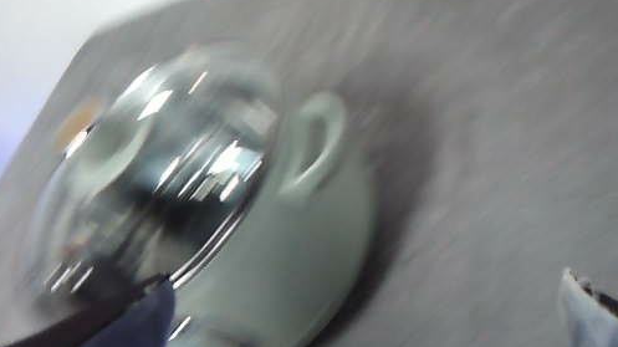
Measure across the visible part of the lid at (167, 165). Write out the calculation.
Real span ~ 21.0 cm
Opposite edges: (60, 293), (254, 63)
Apparent span = sqrt((254 - 60)**2 + (293 - 63)**2) = 301 px
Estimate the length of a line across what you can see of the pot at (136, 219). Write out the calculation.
Real span ~ 23.8 cm
Opposite edges: (81, 129), (345, 296)
Apparent span = sqrt((345 - 81)**2 + (296 - 129)**2) = 312 px
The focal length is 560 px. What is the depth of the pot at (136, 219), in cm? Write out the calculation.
Depth = focal length * real span / apparent span = 560 * 23.8 / 312 = 42.7 cm
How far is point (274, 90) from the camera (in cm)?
38.0
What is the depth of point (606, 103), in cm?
40.4
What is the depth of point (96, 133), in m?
0.425
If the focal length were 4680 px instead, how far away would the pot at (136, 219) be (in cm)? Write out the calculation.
Depth = focal length * real span / apparent span = 4680 * 23.8 / 312 = 357.0 cm
